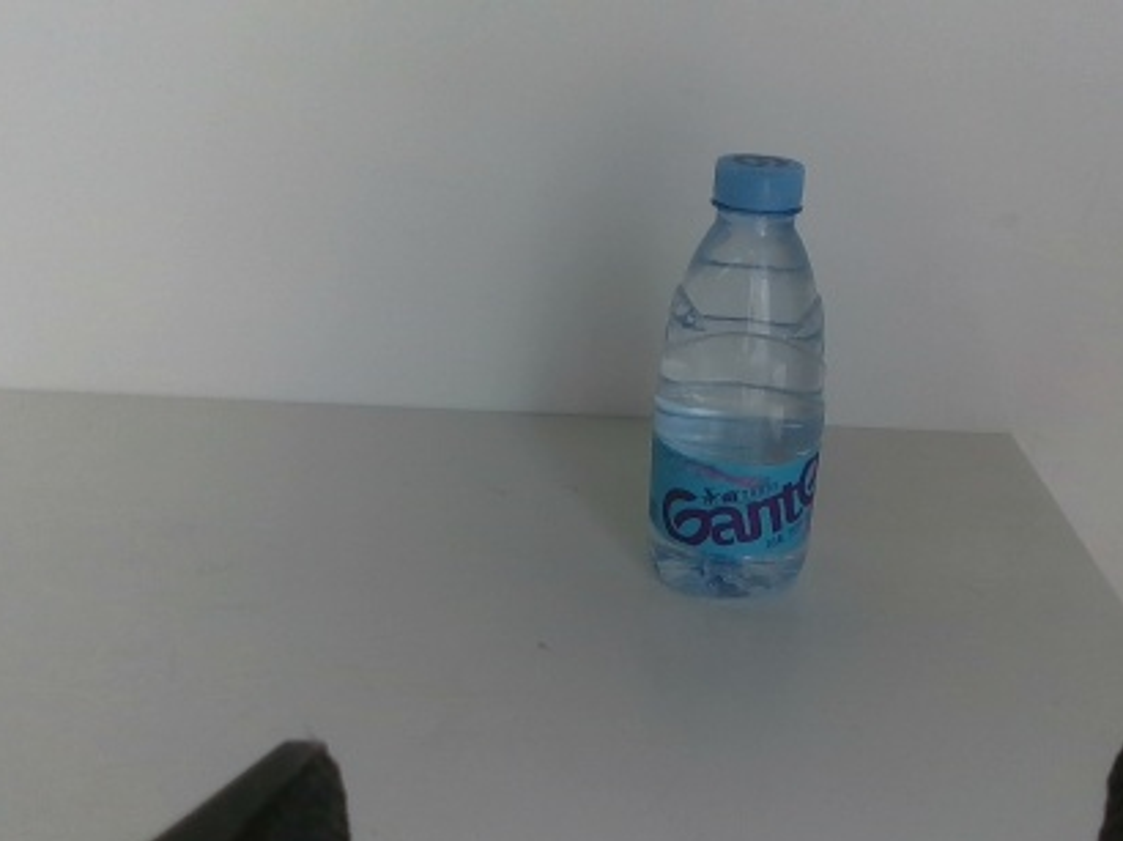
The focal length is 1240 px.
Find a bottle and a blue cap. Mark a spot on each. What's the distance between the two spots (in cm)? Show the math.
Bottle: at (740, 365), depth ≈ 46.9 cm
Blue cap: at (760, 182), depth ≈ 45.8 cm
Difference across the image ≈ 6.7 cm
Depth difference = 46.9 - 45.8 = 1.1 cm
Straight-line distance = sqrt(difference across the image^2 + depth difference^2) = sqrt(6.7^2 + 1.1^2) = 6.8 cm
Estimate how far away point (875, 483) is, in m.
0.622
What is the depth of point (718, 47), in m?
0.583
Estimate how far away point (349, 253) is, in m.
0.616
